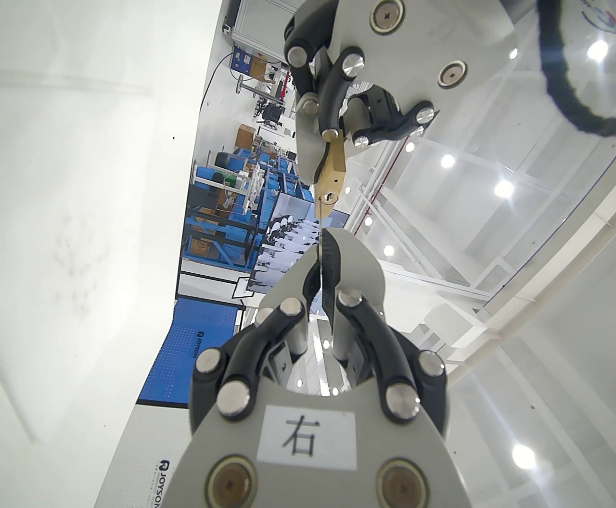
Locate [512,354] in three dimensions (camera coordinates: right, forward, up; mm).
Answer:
(3165, 3423, -1734)

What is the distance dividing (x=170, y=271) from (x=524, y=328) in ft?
15.501

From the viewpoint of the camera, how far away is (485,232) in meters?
4.324

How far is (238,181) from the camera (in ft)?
10.104

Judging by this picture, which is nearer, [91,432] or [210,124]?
[91,432]

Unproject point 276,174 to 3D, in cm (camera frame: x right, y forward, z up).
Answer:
(-65.4, 448.2, 136.0)

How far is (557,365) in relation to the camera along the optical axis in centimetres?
288.3

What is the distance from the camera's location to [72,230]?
17.2 cm

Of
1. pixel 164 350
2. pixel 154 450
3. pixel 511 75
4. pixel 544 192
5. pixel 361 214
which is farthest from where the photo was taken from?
pixel 361 214

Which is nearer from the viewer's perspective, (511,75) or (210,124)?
(210,124)

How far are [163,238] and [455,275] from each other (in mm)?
5246

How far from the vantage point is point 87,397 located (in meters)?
0.255

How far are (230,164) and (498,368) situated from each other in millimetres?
5415

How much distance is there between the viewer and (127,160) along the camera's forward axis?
0.221m

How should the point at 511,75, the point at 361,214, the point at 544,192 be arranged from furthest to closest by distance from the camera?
the point at 361,214, the point at 511,75, the point at 544,192

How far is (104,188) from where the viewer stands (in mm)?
197

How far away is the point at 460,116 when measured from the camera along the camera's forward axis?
17.154 ft

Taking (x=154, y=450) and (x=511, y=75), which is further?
(x=511, y=75)

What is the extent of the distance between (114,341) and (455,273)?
5.334 meters

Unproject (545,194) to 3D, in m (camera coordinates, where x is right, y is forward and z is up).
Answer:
(3.809, 3.521, 0.812)

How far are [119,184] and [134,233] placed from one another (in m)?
0.083

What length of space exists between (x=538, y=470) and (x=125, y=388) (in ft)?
17.018

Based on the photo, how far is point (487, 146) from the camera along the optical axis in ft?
14.955
